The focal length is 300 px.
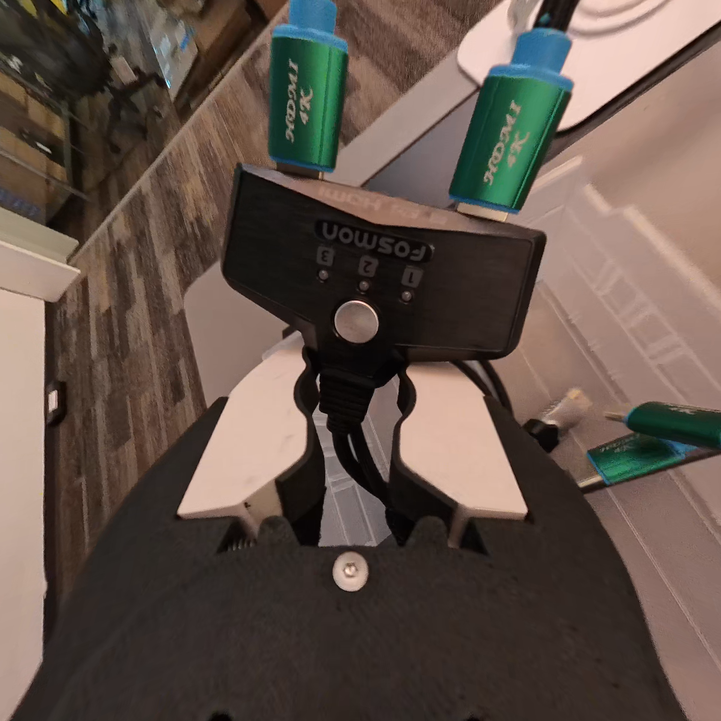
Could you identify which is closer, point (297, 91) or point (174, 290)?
point (297, 91)

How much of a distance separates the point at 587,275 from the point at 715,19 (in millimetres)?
233

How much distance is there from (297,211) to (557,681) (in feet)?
0.357

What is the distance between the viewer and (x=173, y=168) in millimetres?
2039

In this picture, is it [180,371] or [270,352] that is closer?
[270,352]

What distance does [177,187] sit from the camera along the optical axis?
77.33 inches

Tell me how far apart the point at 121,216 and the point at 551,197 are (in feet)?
9.778

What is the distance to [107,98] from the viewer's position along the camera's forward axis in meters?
2.510

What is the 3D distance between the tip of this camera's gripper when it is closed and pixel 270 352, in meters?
0.142

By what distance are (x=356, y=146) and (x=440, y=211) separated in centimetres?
33.8

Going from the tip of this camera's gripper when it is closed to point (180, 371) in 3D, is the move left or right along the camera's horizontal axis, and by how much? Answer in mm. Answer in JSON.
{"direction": "left", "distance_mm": 930}

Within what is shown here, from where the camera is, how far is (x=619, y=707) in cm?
3.8

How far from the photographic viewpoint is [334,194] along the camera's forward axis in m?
0.088

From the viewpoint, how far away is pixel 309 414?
10.0 centimetres

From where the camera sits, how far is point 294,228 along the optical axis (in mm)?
91

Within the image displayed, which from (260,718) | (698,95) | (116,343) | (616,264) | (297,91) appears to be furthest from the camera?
(116,343)

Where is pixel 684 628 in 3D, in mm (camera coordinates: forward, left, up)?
(170, -183, -151)

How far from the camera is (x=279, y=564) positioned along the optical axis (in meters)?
0.050

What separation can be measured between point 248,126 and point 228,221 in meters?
2.169

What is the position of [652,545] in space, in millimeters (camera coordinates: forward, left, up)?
(183, -176, -112)

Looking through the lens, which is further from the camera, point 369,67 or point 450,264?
point 369,67

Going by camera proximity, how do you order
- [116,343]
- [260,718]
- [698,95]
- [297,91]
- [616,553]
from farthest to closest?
[116,343]
[698,95]
[297,91]
[616,553]
[260,718]

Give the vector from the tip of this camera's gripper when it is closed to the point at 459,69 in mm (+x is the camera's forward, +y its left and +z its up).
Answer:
(166, -102, 290)

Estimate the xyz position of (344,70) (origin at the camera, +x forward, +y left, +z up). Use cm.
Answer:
(8.3, 0.4, 8.0)

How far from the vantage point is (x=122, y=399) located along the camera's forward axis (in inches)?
69.13

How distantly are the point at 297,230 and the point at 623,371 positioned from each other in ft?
0.708

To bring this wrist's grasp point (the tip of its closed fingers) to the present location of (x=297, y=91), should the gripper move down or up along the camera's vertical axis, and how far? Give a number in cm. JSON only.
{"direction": "up", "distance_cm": 6.3}
